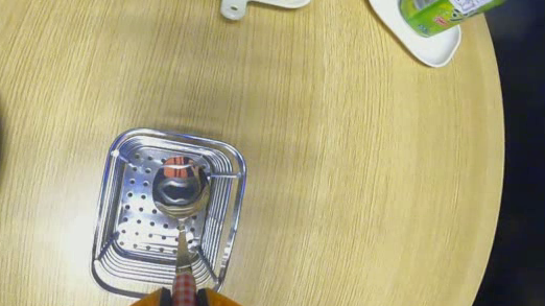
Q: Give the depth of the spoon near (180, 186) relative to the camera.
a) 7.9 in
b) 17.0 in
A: a
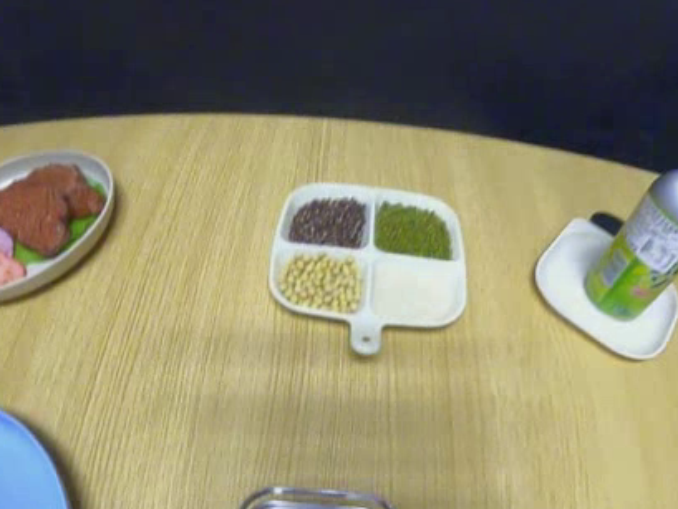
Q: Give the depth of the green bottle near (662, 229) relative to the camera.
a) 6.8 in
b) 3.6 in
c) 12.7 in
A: c
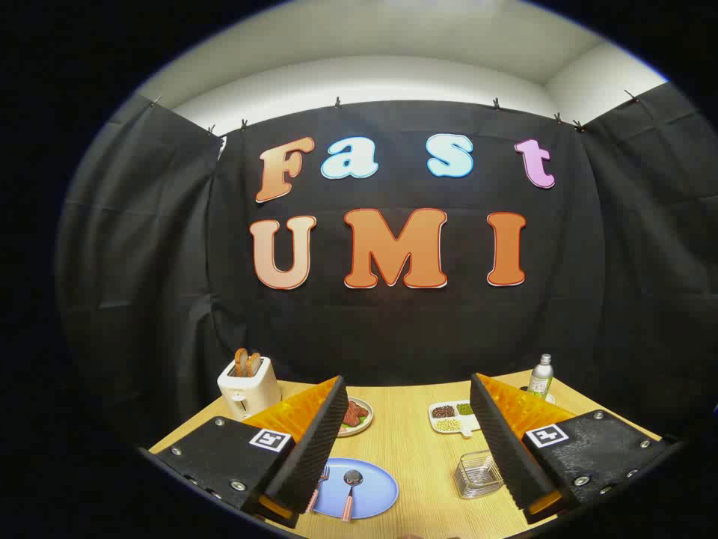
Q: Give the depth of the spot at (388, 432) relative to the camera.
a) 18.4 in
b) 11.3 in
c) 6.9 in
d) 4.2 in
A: a
